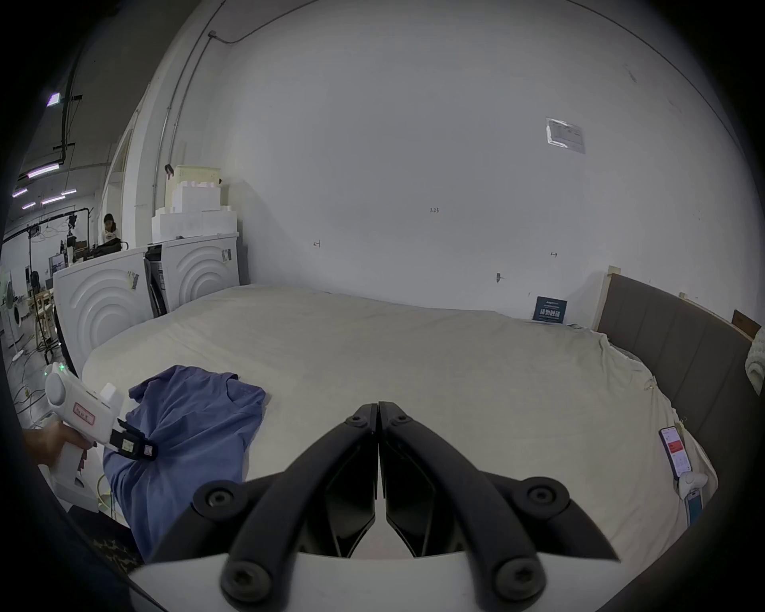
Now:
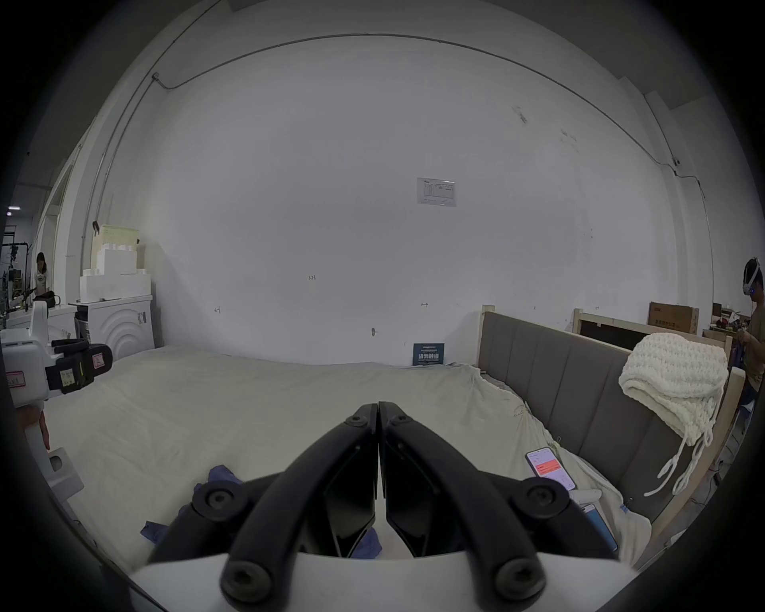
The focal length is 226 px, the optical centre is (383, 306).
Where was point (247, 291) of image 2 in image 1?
[355, 222]
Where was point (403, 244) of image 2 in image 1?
[535, 184]
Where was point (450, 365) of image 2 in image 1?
[571, 326]
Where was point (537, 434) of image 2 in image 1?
[666, 412]
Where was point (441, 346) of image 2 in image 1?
[564, 303]
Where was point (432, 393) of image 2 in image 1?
[568, 353]
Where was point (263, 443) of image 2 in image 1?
[401, 397]
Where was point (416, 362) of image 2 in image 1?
[537, 318]
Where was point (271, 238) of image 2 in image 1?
[385, 166]
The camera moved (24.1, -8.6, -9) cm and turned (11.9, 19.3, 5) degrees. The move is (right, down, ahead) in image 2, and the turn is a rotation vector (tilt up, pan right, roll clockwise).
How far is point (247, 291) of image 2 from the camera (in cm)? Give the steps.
Same point in image 1: (355, 222)
Lens distortion: too large to triangulate
Depth ≈ 117.5 cm
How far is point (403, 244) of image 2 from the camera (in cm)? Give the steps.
Same point in image 1: (535, 184)
Lens distortion: too large to triangulate
Depth ≈ 118.4 cm
